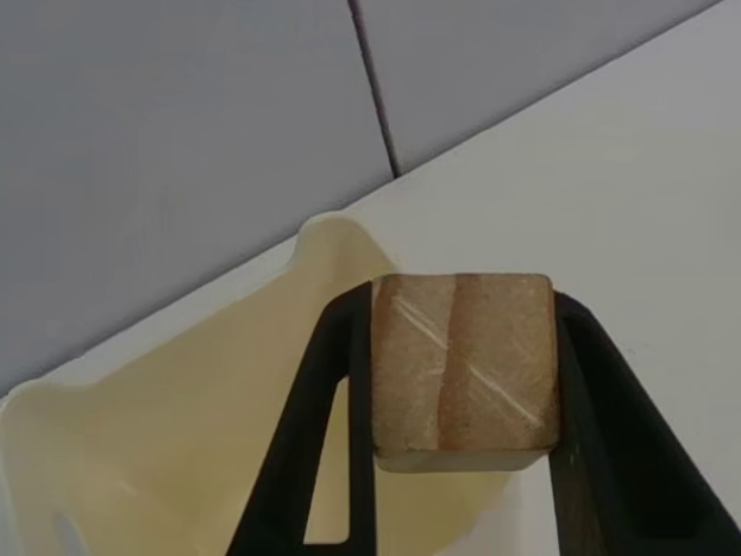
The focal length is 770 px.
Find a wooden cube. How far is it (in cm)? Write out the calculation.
Position in the image: (464, 364)
Opposite edges: (370, 373), (557, 373)
Apparent size = 557 - 370 = 187 px
Real size: about 2.7 cm
Depth = focal length * real size / apparent size = 770 * 2.7 / 187 = 11.1 cm
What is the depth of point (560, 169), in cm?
37.8
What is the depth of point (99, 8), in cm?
25.4
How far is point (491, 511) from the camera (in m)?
0.300
